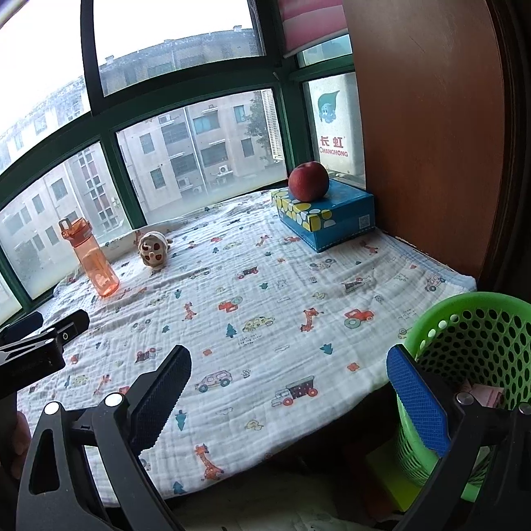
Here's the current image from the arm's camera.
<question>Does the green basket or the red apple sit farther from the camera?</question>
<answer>the red apple</answer>
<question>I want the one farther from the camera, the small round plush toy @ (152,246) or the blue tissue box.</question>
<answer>the small round plush toy</answer>
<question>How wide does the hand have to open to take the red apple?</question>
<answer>8.7cm</answer>
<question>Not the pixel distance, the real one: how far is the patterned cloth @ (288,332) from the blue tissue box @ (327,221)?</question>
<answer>22.9cm</answer>
